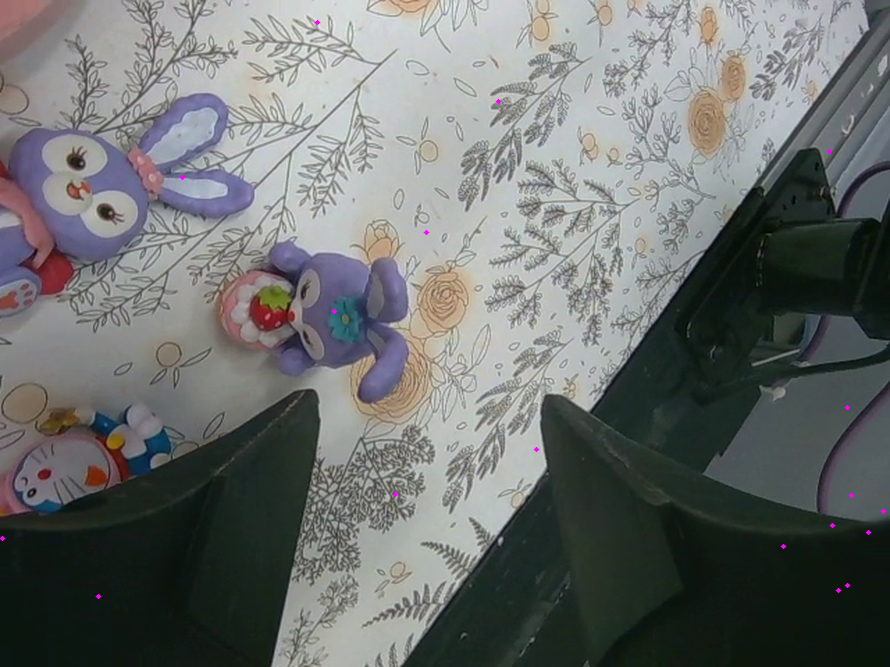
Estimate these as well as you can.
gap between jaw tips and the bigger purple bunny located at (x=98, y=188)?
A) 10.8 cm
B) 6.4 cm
A
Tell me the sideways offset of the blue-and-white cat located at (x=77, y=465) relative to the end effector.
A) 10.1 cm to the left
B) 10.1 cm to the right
A
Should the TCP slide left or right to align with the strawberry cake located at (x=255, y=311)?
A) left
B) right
A
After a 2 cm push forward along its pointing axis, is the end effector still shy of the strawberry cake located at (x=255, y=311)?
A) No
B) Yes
B
